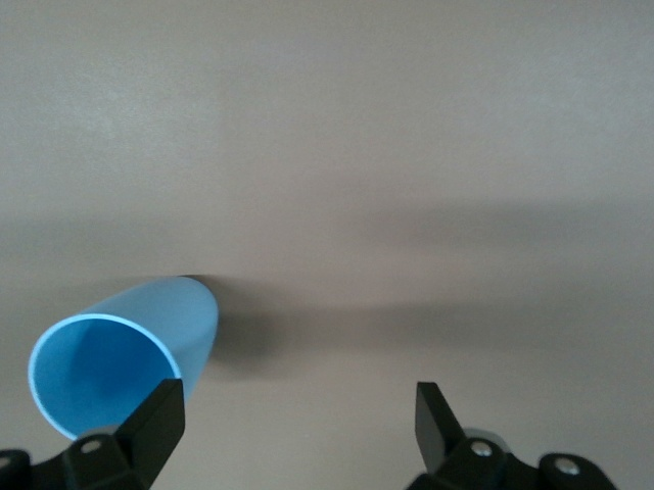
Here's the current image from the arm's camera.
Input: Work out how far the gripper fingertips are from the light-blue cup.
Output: 0.160 m
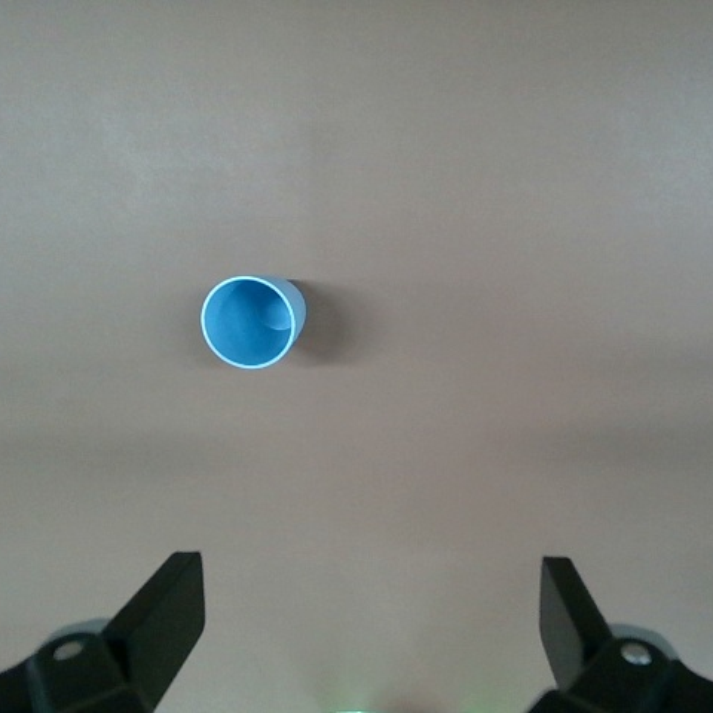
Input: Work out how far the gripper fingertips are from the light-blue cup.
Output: 0.448 m
